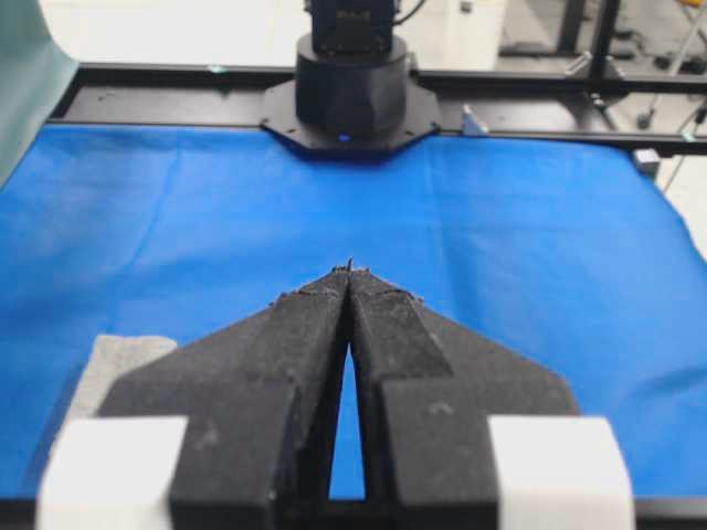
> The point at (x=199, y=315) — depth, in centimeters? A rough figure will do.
Around 56 cm.
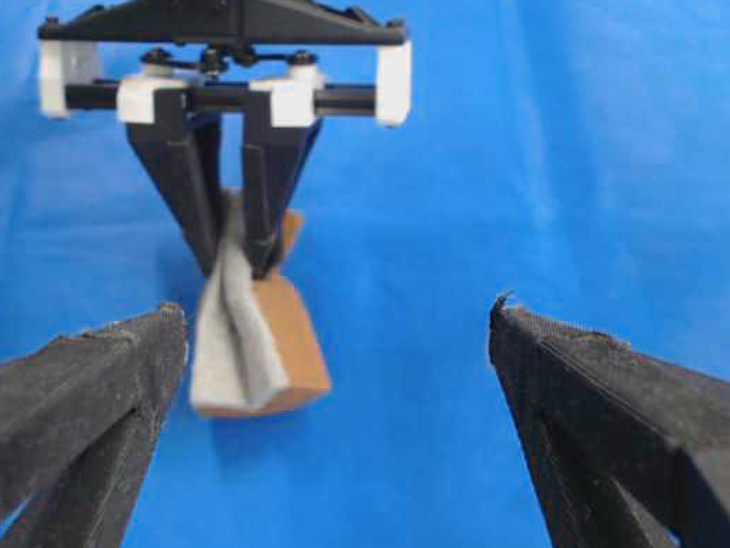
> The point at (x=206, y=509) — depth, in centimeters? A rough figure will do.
Around 37 cm.
